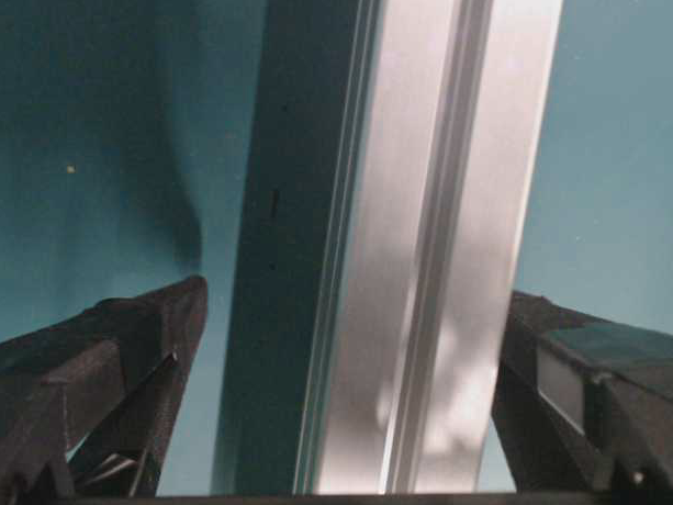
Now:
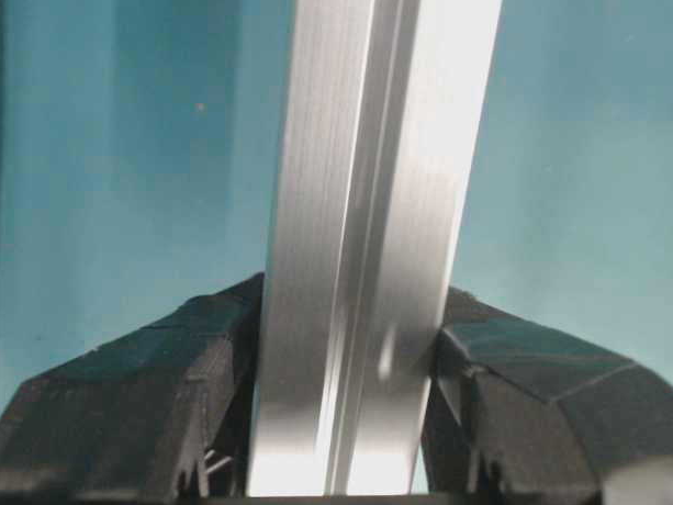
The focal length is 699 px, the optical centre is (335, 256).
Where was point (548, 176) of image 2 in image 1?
out of view
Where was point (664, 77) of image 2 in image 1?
out of view
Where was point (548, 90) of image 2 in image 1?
out of view
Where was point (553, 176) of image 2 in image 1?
out of view
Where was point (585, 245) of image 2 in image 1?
out of view
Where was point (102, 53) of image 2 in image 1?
out of view
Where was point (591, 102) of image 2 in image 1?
out of view
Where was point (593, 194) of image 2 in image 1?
out of view
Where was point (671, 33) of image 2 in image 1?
out of view
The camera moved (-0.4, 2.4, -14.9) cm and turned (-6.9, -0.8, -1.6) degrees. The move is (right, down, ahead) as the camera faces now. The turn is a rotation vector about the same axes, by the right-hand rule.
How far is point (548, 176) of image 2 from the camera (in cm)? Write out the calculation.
Same point in image 1: out of view, so can't triangulate
Estimated depth: about 33.6 cm
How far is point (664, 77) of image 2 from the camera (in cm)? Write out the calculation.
Same point in image 1: out of view, so can't triangulate
Estimated depth: about 32.4 cm
